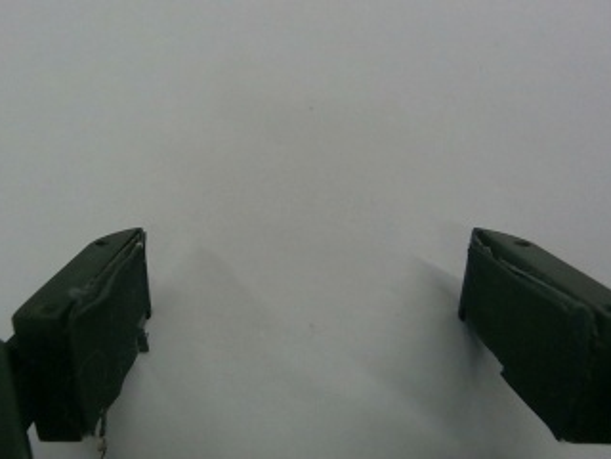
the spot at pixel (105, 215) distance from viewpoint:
11 cm.
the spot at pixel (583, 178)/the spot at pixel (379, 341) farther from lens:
The spot at pixel (583, 178).
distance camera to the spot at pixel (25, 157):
12 cm.
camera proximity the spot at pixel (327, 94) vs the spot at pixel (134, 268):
The spot at pixel (134, 268).
